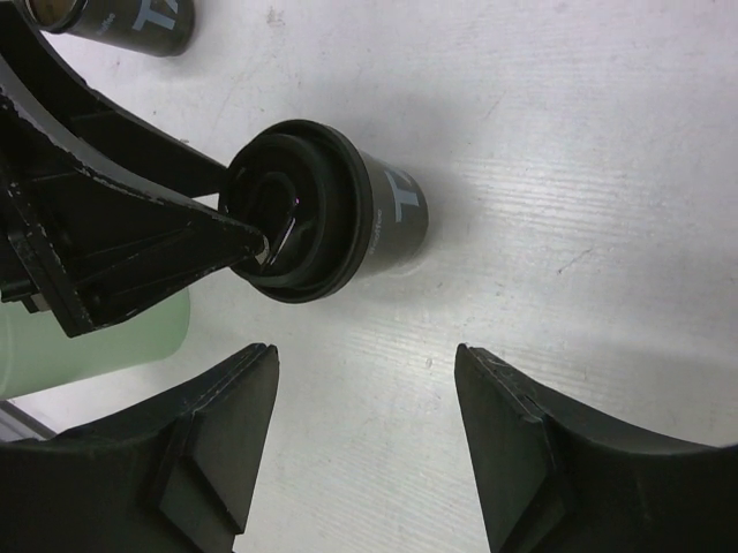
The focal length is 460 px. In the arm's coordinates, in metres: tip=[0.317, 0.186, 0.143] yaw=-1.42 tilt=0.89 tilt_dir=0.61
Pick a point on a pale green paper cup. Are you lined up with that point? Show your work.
Pale green paper cup: pixel (39, 360)
Where the gripper would land if it went straight down: (475, 287)
Gap right in the image ≈ -0.266 m
Gap up in the image ≈ -0.057 m
Image right, in the arm's axes = (cos(yaw), sin(yaw)) = (cos(-1.42), sin(-1.42)) = (0.150, -0.989)
Image up, in the arm's axes = (-sin(yaw), cos(yaw)) = (0.989, 0.150)
Move = gap right * image right + gap up * image up = -0.266 * (0.150, -0.989) + (-0.057) * (0.989, 0.150) = (-0.096, 0.255) m
Target = tip + move = (0.317, 0.186) + (-0.096, 0.255) = (0.221, 0.441) m
Distance to move = sqrt((-0.096)^2 + 0.255^2) = 0.272 m
Lined up (within 0.02 m)? 0.272 >= 0.02, so no
